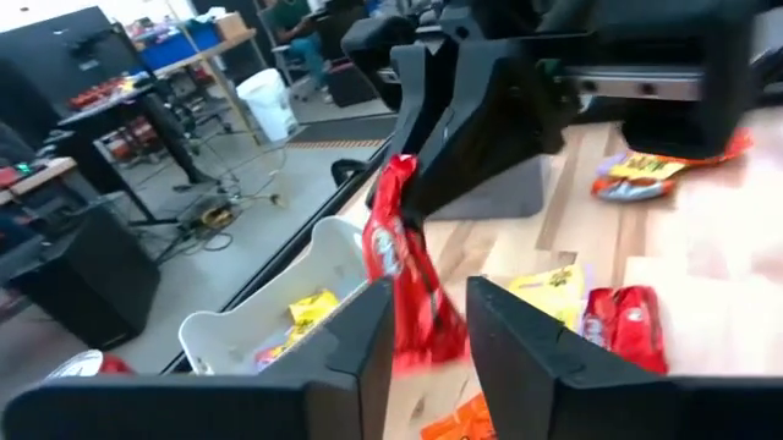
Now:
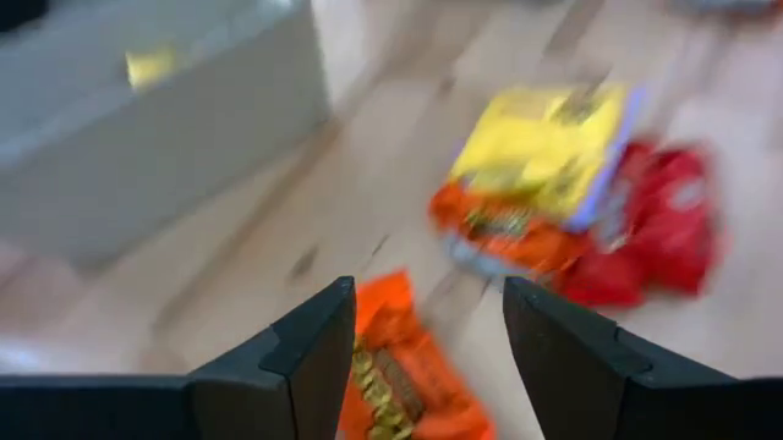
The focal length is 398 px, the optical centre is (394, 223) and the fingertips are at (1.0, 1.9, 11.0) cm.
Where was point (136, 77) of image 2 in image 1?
[297, 315]
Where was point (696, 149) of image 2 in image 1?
[637, 287]
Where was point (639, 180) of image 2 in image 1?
[604, 315]
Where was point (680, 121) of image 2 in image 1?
[629, 272]
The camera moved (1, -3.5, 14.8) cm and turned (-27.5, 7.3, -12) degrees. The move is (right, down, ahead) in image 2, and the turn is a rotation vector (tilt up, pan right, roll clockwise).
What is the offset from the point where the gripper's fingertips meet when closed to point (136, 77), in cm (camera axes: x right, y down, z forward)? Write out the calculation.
In image 1: (297, 315)
Lens distortion: small
Without the rotation = (297, 315) rotated by (27.5, -7.3, 12) degrees = (241, 91)
Shift in x = 241 − 136 = 105 px
Pixels from centre = 241 − 394 = -153 px
Depth = (focal length × move right − pixels from centre × move ahead) / shift = (398 × 1 − (-153) × 14.8) / 105 = (398 − (-2264.4)) / 105 = 2662.4 / 105 = 25.4 cm
Right of the camera ≈ -16.8 cm
Down from the camera ≈ -9.4 cm
From the fingertips = (right, down, depth) − fingertips = (-16.8, -9.4, 25.4) − (1.0, 1.9, 11.0) = (-17.8, -11.3, 14.4) cm
Is that point where the fingertips would close? no
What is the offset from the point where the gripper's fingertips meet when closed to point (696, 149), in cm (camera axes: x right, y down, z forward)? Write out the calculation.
In image 1: (637, 287)
Lens distortion: small
Without the rotation = (637, 287) rotated by (27.5, -7.3, 12) degrees = (576, 137)
Shift in x = 576 − 696 = -120 px
Pixels from centre = 576 − 394 = 182 px
Depth = (focal length × move right − pixels from centre × move ahead) / shift = (398 × 1 − 182 × 14.8) / (-120) = (398 − 2693.6) / (-120) = -2295.6 / (-120) = 19.1 cm
Right of the camera ≈ 14.7 cm
Down from the camera ≈ -3.6 cm
From the fingertips = (right, down, depth) − fingertips = (14.7, -3.6, 19.1) − (1.0, 1.9, 11.0) = (13.7, -5.5, 8.1) cm
Is that point where the fingertips would close? no
